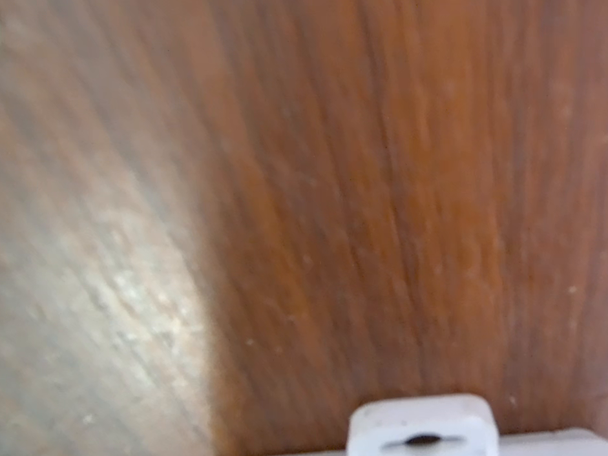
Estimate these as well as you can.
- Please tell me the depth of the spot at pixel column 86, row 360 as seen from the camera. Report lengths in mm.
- It's about 77mm away.
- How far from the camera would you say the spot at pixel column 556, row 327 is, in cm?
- 6.3cm, roughly.
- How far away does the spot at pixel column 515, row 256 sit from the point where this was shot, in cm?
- The depth is 5.7cm.
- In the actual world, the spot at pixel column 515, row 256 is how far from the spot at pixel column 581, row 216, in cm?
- The distance is about 1.1cm.
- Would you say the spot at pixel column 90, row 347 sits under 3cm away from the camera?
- no
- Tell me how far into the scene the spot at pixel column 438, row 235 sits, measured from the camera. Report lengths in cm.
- It's about 5.7cm away.
